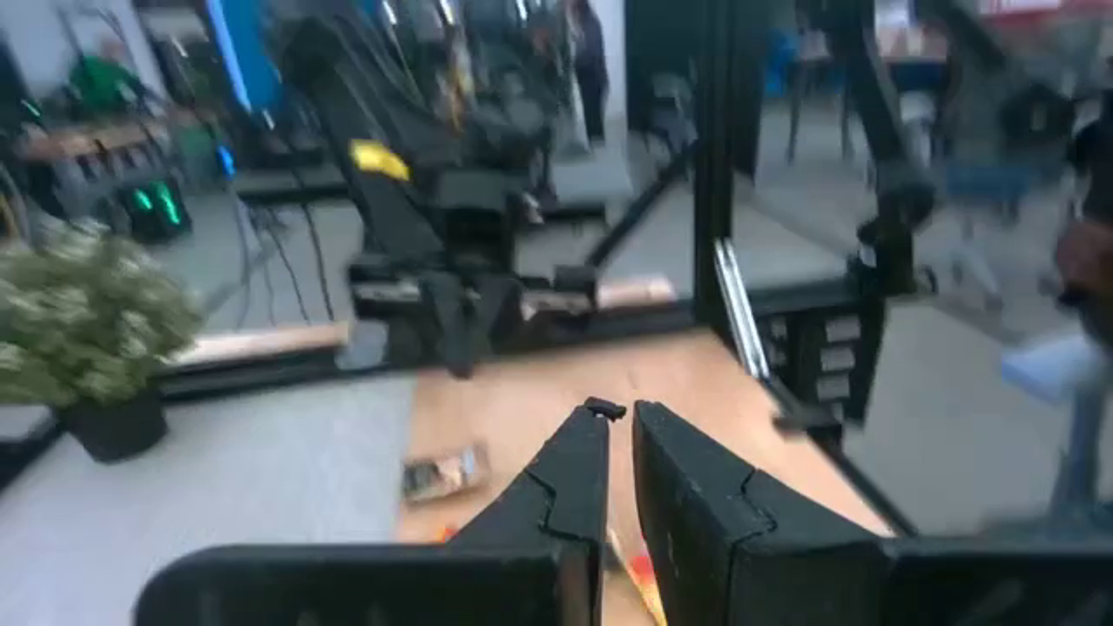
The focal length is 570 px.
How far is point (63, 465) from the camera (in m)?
0.532
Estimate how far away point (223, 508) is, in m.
0.463
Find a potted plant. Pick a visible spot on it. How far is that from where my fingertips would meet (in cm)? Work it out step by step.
Where the fingertips would meet: pixel (613, 416), depth: about 11.0 cm
Potted plant: pixel (98, 315), depth: about 45.4 cm
Forward = object depth - fingertip depth = 45.4 - 11.0 = 34.4 cm
Right of the fingertips: about -38.7 cm
Down from the fingertips: about -2.1 cm
Total distance = sqrt(forward^2 + right^2 + down^2) = sqrt(34.4^2 + (-38.7)^2 + (-2.1)^2) = 51.8 cm
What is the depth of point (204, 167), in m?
4.693
